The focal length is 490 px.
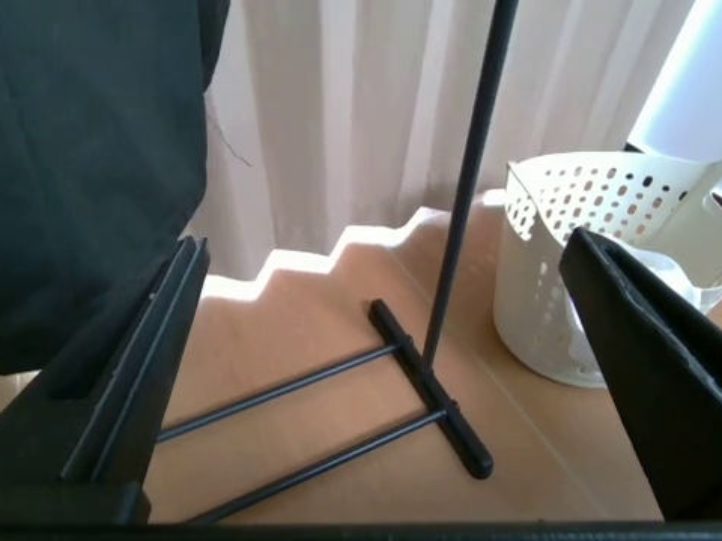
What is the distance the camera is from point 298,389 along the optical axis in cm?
93.8

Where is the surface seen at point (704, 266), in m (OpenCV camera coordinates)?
(0.626, -0.007, 0.911)

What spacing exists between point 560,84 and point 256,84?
751 mm

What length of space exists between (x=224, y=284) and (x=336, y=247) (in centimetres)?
27.7

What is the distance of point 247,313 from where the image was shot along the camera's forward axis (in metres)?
1.077

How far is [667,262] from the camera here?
73.5cm

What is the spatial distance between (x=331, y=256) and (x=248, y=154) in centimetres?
34.6

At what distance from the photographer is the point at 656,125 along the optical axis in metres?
1.419

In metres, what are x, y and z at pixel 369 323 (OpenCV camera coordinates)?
(0.016, 0.115, 1.067)

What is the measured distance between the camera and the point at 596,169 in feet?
3.335

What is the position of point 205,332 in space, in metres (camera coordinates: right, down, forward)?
(-0.329, 0.132, 1.032)

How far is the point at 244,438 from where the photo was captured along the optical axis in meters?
0.864

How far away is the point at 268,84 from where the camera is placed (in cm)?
89.6

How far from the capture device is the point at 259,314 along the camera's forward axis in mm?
1074

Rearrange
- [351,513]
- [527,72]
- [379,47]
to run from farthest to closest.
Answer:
[527,72], [379,47], [351,513]

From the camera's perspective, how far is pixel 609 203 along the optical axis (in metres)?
1.050

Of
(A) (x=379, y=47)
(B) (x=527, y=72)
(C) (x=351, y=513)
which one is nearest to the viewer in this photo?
(C) (x=351, y=513)

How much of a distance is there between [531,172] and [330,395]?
0.585 metres

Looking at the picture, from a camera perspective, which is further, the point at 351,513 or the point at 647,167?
the point at 647,167

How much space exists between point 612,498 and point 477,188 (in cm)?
78.2

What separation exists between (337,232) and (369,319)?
234 millimetres

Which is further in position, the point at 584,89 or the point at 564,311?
the point at 584,89

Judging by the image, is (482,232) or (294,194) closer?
(294,194)
